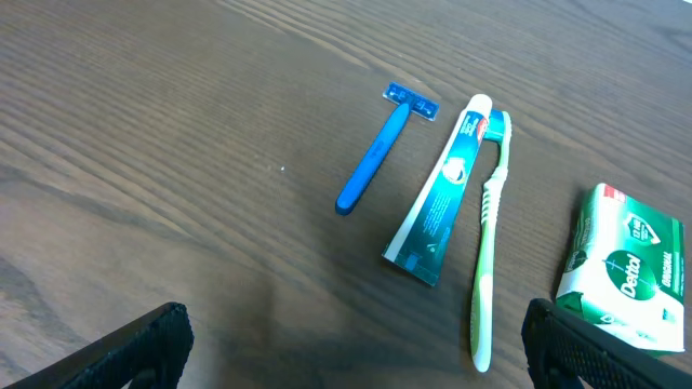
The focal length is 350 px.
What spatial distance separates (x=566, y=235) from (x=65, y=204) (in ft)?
0.98

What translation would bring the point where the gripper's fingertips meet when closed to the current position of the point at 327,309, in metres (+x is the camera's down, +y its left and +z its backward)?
(0.026, 0.010, -0.087)

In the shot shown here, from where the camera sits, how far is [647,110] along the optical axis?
0.31 meters

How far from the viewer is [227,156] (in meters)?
0.22

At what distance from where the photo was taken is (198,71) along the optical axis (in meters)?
0.25

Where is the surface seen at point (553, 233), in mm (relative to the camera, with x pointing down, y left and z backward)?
(25, -134, -228)

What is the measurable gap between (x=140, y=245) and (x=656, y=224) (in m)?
0.30

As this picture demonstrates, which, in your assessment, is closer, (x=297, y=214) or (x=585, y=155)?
(x=297, y=214)

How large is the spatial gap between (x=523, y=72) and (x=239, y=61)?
243 millimetres

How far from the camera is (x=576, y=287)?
0.610ft

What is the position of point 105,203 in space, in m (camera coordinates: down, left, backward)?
(0.005, 0.134, -0.192)

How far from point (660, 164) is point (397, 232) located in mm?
234

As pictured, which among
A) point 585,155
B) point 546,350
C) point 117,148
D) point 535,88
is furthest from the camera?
point 535,88

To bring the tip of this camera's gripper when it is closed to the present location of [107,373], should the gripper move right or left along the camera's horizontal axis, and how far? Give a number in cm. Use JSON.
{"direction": "left", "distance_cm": 4.2}

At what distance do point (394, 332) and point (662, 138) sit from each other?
11.52 inches

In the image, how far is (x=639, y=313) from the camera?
177 millimetres

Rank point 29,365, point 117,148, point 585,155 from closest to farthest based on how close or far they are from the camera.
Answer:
point 29,365
point 117,148
point 585,155

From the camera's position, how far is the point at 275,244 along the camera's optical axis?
195 millimetres

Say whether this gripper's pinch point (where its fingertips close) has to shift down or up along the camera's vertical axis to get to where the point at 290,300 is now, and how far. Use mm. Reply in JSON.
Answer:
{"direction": "down", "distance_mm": 21}

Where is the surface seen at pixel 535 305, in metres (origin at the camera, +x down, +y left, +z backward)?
(0.027, -0.046, -0.086)

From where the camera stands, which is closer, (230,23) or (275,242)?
(275,242)

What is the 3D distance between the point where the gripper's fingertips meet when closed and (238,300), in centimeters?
10.1

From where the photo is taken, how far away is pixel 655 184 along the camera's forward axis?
266mm

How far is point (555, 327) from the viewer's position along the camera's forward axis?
0.254ft

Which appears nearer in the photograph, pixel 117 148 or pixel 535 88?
pixel 117 148

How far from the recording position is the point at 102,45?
25.0 cm

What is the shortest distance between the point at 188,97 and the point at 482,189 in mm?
209
